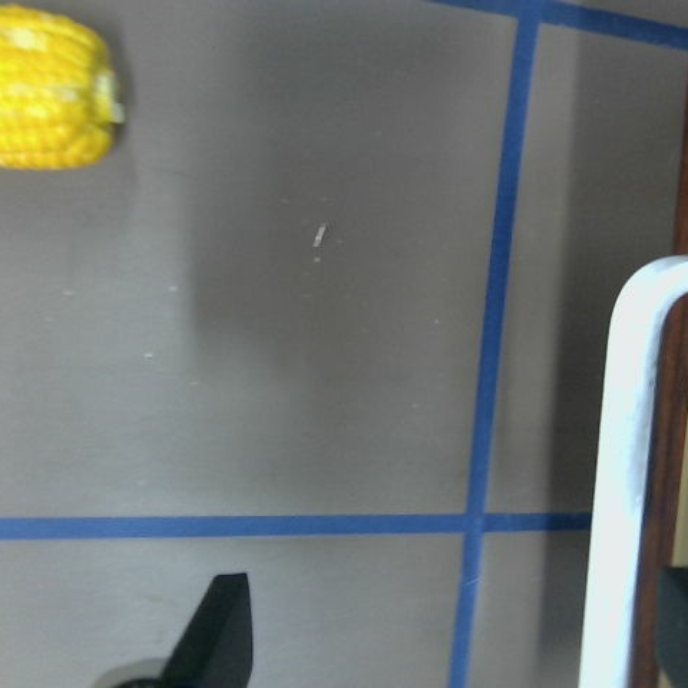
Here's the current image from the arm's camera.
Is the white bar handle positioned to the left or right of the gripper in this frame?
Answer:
right
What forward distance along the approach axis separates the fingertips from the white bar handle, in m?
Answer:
0.011 meters
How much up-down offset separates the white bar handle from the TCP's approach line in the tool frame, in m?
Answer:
0.069 meters up
